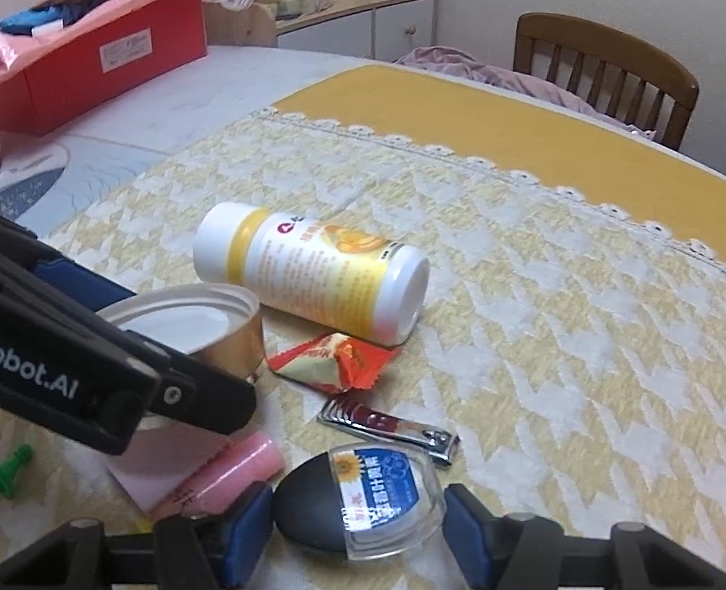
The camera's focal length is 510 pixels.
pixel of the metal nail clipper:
(392, 431)
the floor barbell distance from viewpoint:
no floor barbell in this image
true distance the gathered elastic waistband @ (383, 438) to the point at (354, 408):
not visible
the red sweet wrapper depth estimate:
8 inches
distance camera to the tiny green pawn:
7 inches
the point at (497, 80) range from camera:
36 inches
